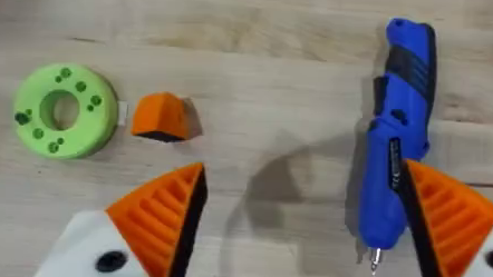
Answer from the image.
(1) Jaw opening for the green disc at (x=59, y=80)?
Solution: 9.0 cm
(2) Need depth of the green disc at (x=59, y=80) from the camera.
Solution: 37.7 cm
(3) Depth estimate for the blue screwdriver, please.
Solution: 35.5 cm
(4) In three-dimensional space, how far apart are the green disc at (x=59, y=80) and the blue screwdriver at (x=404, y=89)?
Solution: 31.4 cm
